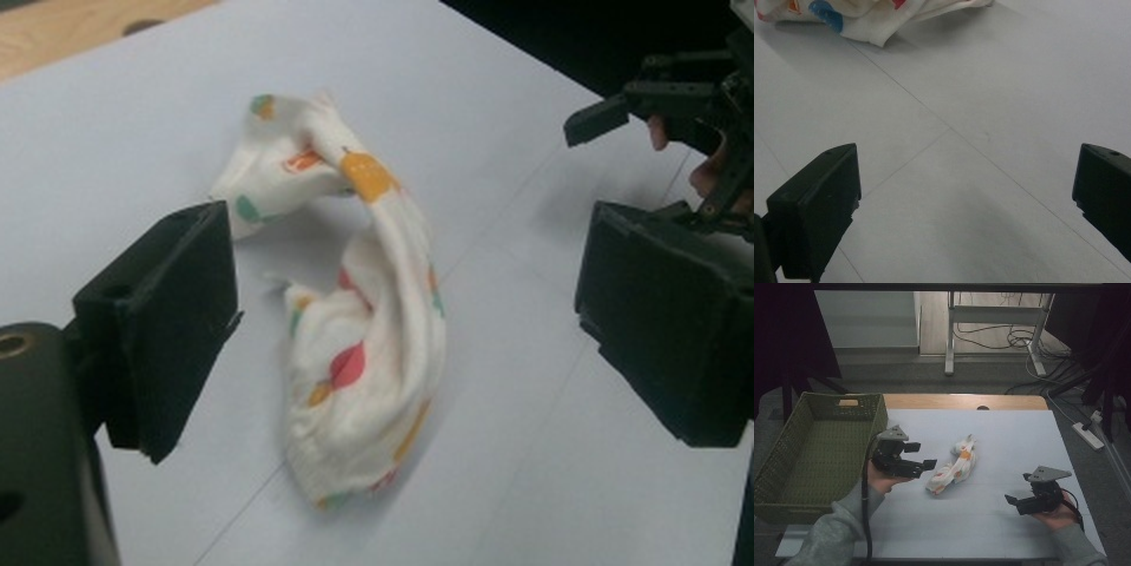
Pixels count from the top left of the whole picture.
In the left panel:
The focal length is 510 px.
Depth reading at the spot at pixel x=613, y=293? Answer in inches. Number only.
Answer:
3.9
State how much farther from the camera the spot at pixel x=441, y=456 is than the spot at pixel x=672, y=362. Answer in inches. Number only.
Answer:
6.5
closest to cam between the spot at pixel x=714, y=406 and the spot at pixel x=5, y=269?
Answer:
spot at pixel x=714, y=406
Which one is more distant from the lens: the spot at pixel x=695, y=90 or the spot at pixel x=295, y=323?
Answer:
spot at pixel x=695, y=90
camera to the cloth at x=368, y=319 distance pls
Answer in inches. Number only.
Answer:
9.2
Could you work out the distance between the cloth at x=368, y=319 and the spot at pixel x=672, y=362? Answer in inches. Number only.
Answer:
6.2
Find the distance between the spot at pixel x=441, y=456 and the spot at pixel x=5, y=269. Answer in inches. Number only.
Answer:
9.3
